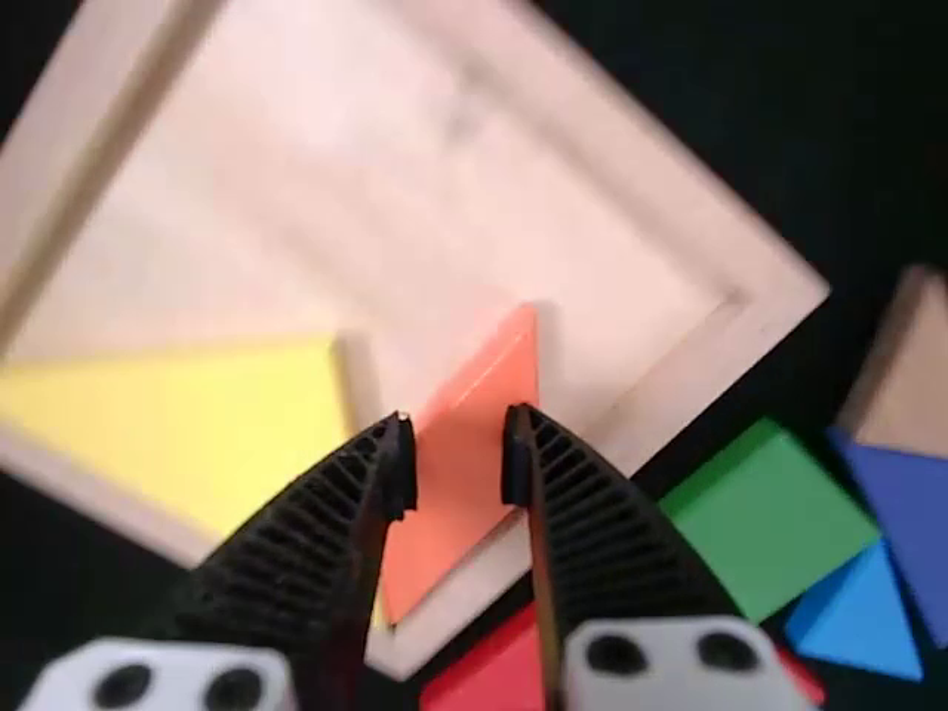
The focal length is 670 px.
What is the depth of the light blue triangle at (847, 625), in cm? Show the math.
True size ≈ 2.6 cm
Endpoints: (791, 643), (904, 608)
Size in pixels = √((904 - 791)² + (643 - 608)²) = 118 px
Distance = focal length · true size / size in pixels = 670 · 2.6 / 118 = 14.8 cm
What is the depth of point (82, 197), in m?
0.114
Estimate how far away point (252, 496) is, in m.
0.131
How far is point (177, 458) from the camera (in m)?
0.128
